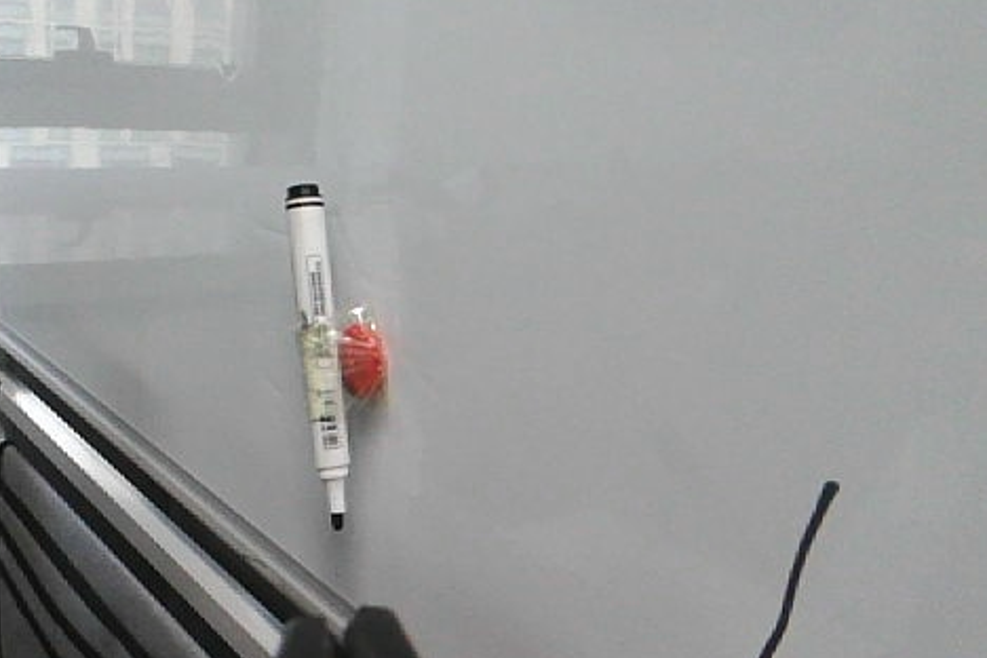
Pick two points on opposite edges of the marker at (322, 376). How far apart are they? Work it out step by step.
Real size ≈ 13.5 cm
Endpoints: (302, 183), (339, 527)
Size in the image = √((339 − 302)² + (527 − 183)²) = 346 px
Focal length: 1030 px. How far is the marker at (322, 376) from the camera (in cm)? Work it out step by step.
Distance from the camera = focal length × real size ÷ size in the image = 1030 × 13.5 ÷ 346 = 40.2 cm
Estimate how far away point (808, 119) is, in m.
0.244
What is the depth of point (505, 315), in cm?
33.8
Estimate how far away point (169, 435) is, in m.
0.578
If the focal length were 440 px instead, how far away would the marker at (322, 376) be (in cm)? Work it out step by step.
Distance from the camera = focal length × real size ÷ size in the image = 440 × 13.5 ÷ 346 = 17.2 cm
